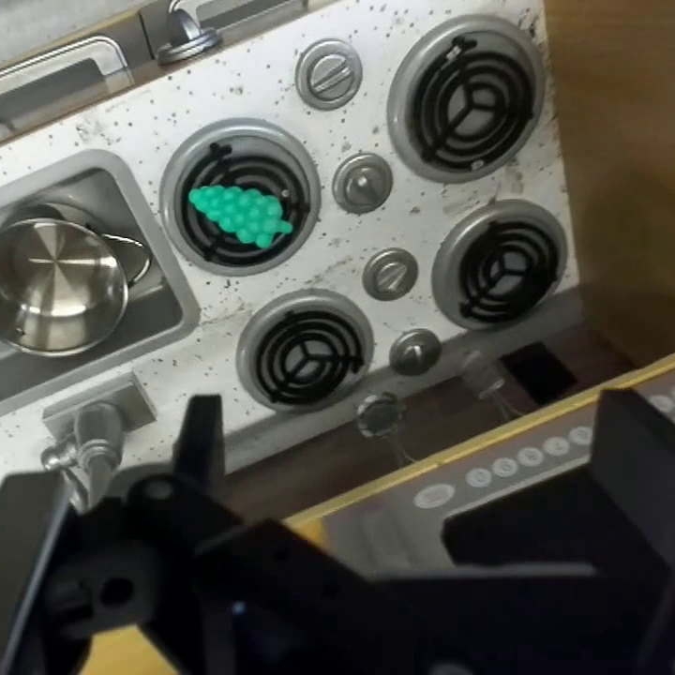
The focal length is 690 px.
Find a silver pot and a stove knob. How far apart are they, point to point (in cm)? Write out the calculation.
Silver pot: at (49, 292), depth ≈ 62.5 cm
Stove knob: at (327, 67), depth ≈ 52.5 cm
Difference across the image ≈ 29.7 cm
Depth difference = 62.5 - 52.5 = 10.0 cm
Distance = √(difference across the image² + depth difference²) = √(29.7² + 10.0²) = 31.3 cm
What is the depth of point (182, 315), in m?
0.623
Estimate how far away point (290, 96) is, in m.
0.537
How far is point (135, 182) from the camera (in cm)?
55.0
